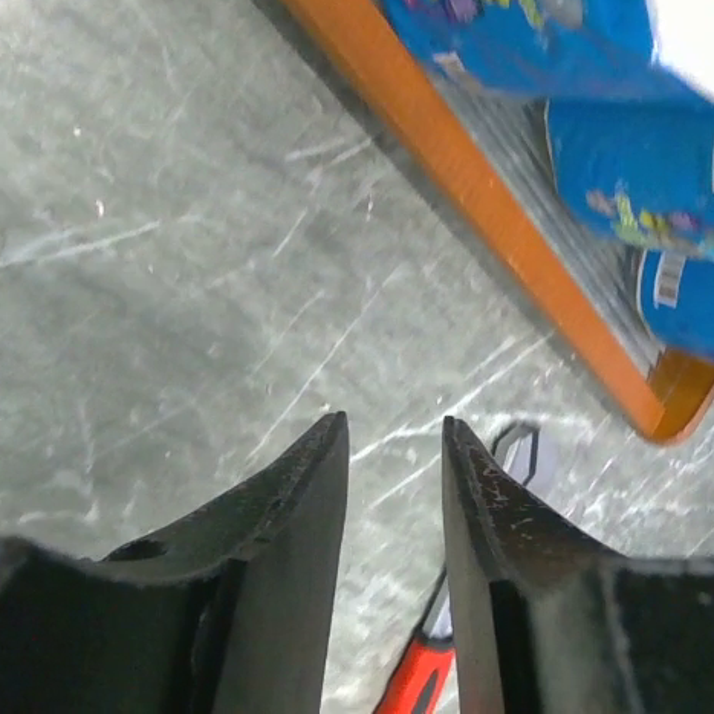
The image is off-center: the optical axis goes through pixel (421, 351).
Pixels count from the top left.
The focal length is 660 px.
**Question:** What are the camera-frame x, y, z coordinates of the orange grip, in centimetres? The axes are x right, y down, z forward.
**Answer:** (-0.3, 17.8, 35.2)

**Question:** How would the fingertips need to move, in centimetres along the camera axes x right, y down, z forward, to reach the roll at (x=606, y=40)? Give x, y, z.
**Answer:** (5.0, -9.1, 0.6)

